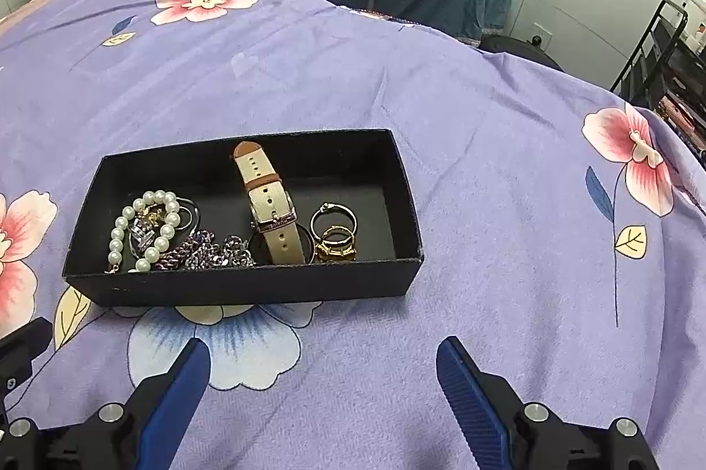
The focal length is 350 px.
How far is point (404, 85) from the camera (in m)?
0.299
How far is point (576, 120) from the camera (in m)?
0.274
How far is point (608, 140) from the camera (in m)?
0.256
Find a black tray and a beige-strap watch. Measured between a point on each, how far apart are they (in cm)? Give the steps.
Black tray: at (243, 284), depth ≈ 17.1 cm
Beige-strap watch: at (267, 203), depth ≈ 16.1 cm
Offset across the image ≈ 4.1 cm
Depth offset = 17.1 − 16.1 = 1.0 cm
Distance = √(offset across the image² + depth offset²) = √(4.1² + 1.0²) = 4.2 cm
